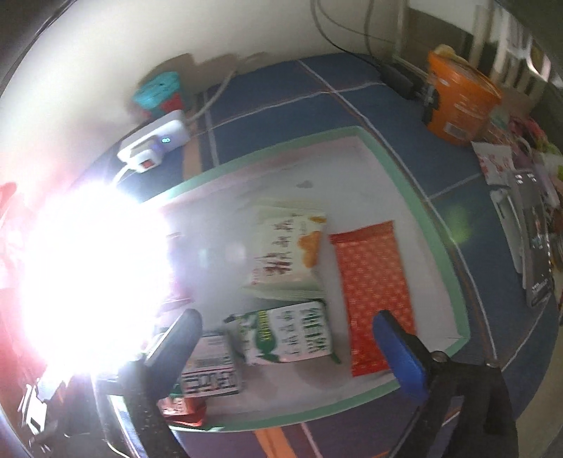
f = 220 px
Point (383, 277) further away than point (323, 217)? (yes/no)

no

At what distance from the camera does point (465, 271) appear?

17.2 centimetres

depth check: point (354, 304) beyond point (328, 114)? (yes/no)

no

Range to point (363, 268)?

18.4 centimetres

What's the distance from my viewpoint to point (372, 280)?

17.8 centimetres

